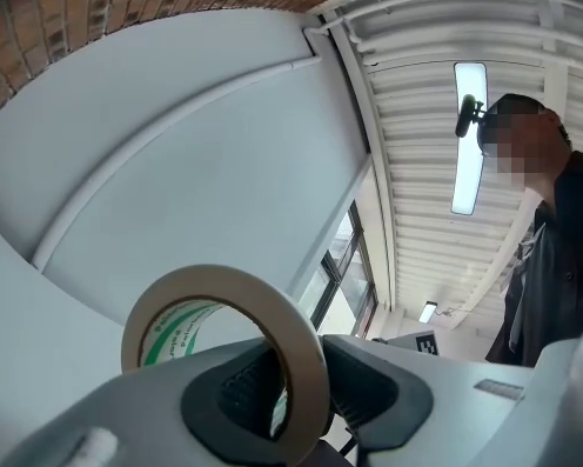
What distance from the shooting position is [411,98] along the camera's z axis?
3.835 feet

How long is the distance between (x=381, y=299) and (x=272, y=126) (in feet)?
13.608

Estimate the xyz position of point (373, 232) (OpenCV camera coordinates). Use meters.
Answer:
(1.115, -0.028, 2.300)

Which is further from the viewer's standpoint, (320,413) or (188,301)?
(188,301)

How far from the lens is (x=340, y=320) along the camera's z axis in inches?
93.78

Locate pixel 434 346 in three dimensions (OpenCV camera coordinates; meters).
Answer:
(0.204, 0.159, 0.182)

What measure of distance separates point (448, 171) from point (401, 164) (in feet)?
1.640

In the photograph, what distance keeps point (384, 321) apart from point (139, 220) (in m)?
4.572

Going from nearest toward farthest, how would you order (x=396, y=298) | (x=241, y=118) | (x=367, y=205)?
(x=241, y=118) → (x=367, y=205) → (x=396, y=298)

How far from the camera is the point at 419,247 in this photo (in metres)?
2.351

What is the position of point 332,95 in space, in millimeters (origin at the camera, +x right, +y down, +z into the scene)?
(273, -973, 1079)

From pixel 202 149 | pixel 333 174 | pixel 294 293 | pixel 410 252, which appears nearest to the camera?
pixel 202 149

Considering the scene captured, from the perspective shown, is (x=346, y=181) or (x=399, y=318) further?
(x=399, y=318)

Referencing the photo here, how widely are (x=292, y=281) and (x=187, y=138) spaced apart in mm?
805

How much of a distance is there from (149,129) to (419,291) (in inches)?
170.64

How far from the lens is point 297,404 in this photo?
72mm

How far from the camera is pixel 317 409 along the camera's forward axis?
7.0cm

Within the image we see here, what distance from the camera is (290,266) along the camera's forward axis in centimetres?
93.6

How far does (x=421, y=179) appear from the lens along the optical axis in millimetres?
1665

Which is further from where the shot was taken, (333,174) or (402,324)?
(402,324)

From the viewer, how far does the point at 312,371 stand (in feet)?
0.258

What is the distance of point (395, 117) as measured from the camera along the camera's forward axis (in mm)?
1377

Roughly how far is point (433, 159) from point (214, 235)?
2026mm
